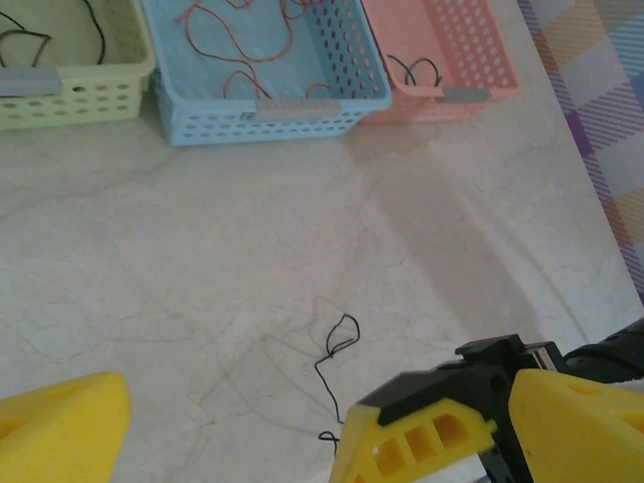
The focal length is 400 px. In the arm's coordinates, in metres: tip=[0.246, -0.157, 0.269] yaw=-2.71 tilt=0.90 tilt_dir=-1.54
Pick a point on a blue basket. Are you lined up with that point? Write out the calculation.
Blue basket: pixel (334, 52)
Where the gripper would land if it went straight down: (173, 388)
Offset right in the picture ≈ 0.122 m
Offset up in the picture ≈ 0.344 m
Picture right, in the arm's axes = (cos(yaw), sin(yaw)) = (cos(-2.71), sin(-2.71)) = (-0.908, -0.418)
Picture up, in the arm's axes = (-sin(yaw), cos(yaw)) = (0.418, -0.908)
Move = offset right × picture right + offset up × picture up = 0.122 × (-0.908, -0.418) + 0.344 × (0.418, -0.908) = (0.033, -0.363) m
New position = tip + move = (0.246, -0.157) + (0.033, -0.363) = (0.279, -0.520) m
Length of the move = √(0.033² + (-0.363)²) = 0.364 m
Lined up (within 0.02 m)? 0.364 ≥ 0.02, so no
